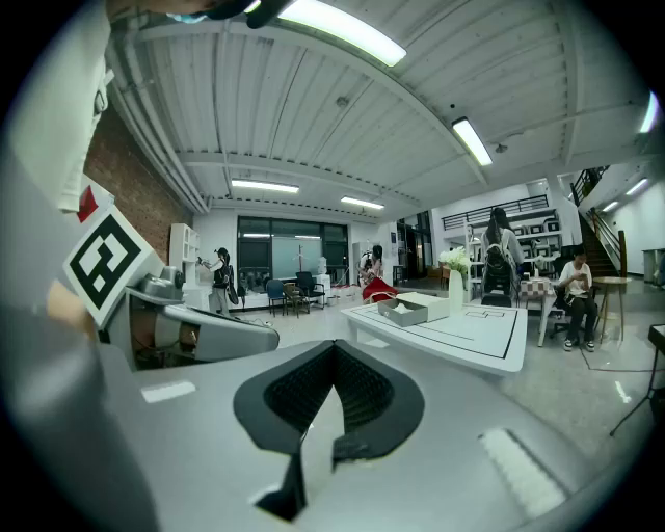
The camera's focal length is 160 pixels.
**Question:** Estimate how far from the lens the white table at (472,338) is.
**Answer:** 0.38 metres

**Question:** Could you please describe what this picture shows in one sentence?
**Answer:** A wide-angle view from a gripper shows a bright indoor space with a corrugated white ceiling, a table holding an open box and a vase of flowers, several people in the background, and a staircase on the right.

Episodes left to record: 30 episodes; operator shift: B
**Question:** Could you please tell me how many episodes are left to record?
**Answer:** 30 episodes

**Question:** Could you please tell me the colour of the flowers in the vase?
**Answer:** White, slightly greenish

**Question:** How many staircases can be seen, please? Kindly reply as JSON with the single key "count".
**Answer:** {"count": 1}

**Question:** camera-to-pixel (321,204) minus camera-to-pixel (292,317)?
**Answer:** 1.10 metres

